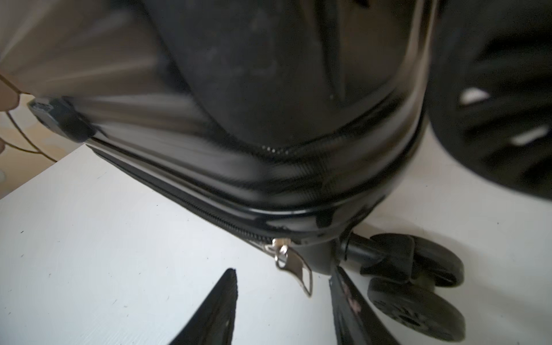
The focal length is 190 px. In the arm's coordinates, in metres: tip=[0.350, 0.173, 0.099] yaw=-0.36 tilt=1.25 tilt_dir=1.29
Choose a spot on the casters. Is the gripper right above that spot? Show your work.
Casters: at (418, 269)
Where the gripper would land: (304, 316)
Gap right in the image ≈ 0.081 m
Gap up in the image ≈ 0.015 m
Image right, in the arm's axes = (cos(yaw), sin(yaw)) = (cos(-0.36), sin(-0.36)) = (0.936, -0.352)
Image up, in the arm's axes = (-sin(yaw), cos(yaw)) = (0.352, 0.936)
Move = gap right × image right + gap up × image up = 0.081 × (0.936, -0.352) + 0.015 × (0.352, 0.936) = (0.081, -0.014) m
Goal = tip + move = (0.350, 0.173) + (0.081, -0.014) = (0.431, 0.159) m
Distance to move = √(0.081² + (-0.014)²) = 0.082 m
Lined up (within 0.02 m)? 0.082 ≥ 0.02, so no
